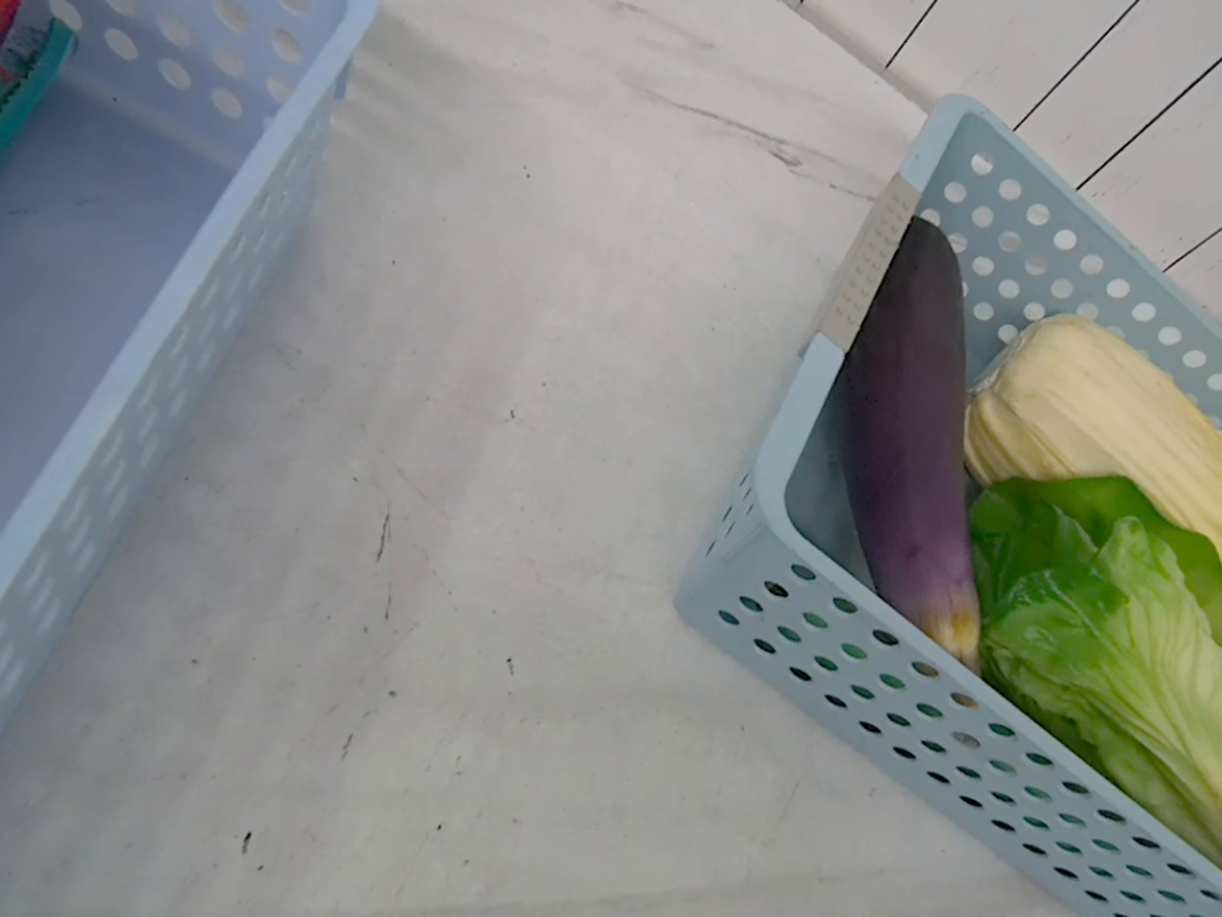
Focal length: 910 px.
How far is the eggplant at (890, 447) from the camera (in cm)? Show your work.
Actual size ≈ 4.0 cm
Edge pixels: (845, 450), (961, 444)
Apparent size = sqrt((961 - 845)^2 + (450 - 444)^2) = 116 px
Depth = focal length * actual size / apparent size = 910 * 4.0 / 116 = 31.4 cm
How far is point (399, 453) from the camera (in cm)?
28.4
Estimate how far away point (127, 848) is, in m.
0.22
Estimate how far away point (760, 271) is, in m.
0.38
